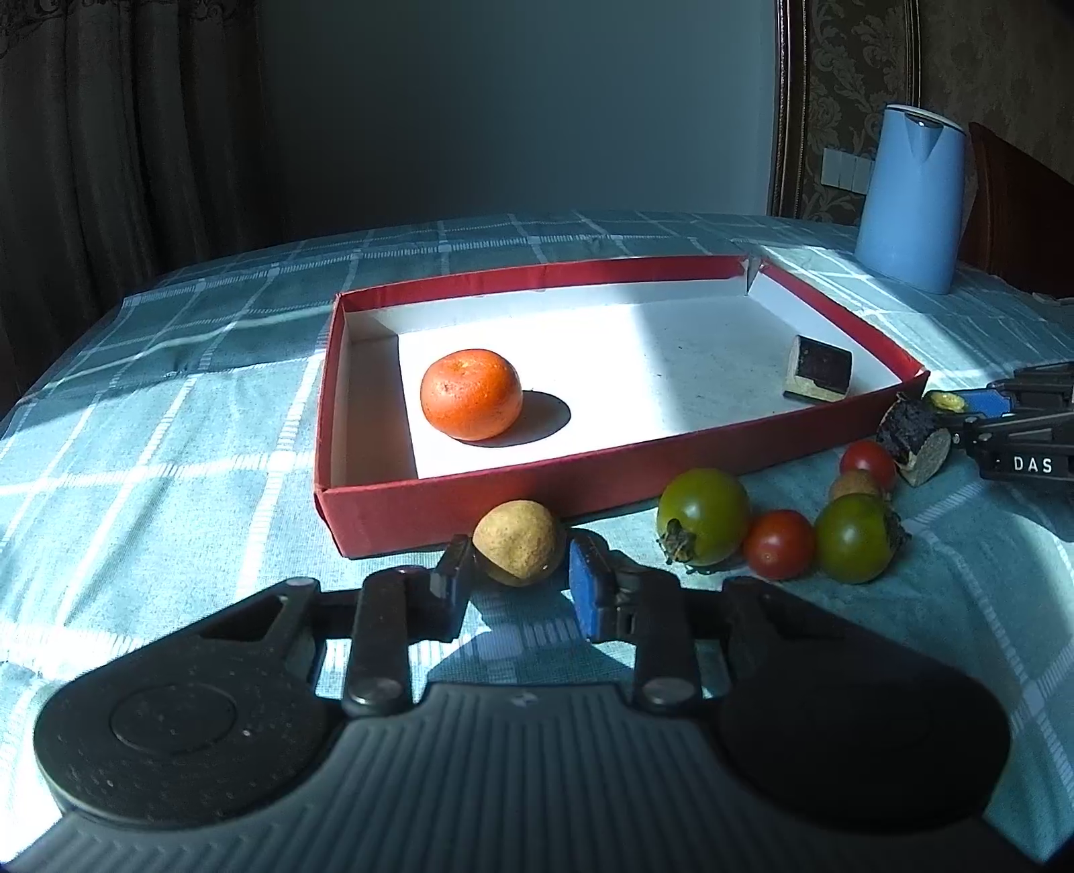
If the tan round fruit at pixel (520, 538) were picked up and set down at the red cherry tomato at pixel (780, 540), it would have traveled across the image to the right.
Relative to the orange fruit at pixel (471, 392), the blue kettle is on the right in the image.
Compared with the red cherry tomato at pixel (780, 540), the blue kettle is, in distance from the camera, farther.
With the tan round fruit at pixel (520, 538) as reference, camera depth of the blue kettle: farther.
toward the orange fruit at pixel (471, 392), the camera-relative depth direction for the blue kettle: closer
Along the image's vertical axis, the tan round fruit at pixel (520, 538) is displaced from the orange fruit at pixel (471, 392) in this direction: down.
